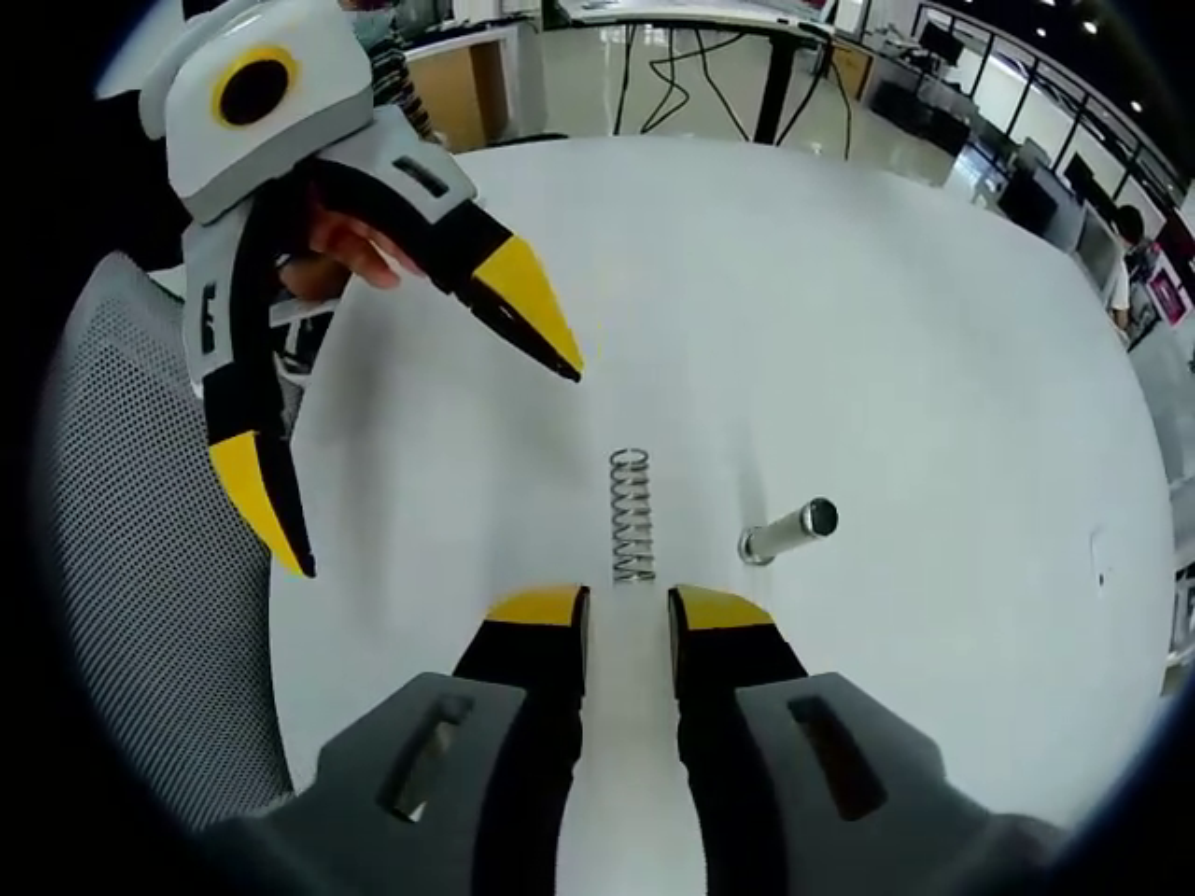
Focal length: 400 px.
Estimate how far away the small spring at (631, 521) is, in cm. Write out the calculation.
Actual size ≈ 5.7 cm
Edge pixels: (629, 448), (634, 579)
Apparent size = √((634 - 629)² + (579 - 448)²) = 131 px
Distance from the camera = focal length · actual size / apparent size = 400 · 5.7 / 131 = 17.4 cm
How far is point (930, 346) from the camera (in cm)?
21.4
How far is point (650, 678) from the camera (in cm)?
13.1
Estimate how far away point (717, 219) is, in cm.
25.9
